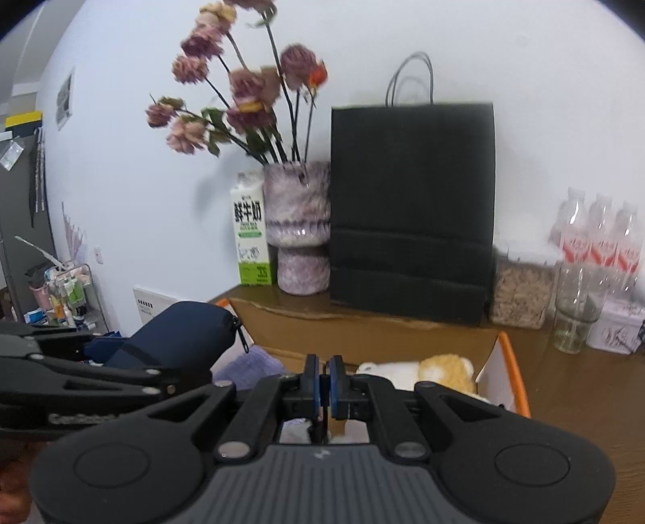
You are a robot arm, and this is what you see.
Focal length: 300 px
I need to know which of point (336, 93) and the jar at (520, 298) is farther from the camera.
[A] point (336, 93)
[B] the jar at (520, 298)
A
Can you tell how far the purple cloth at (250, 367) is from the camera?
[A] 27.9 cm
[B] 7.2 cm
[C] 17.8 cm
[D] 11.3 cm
A
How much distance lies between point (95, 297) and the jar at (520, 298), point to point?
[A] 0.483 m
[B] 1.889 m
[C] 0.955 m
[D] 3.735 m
B
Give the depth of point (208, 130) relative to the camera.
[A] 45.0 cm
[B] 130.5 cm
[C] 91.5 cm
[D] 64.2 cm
A
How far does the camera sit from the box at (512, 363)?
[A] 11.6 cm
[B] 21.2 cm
B
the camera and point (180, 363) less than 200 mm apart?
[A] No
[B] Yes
B
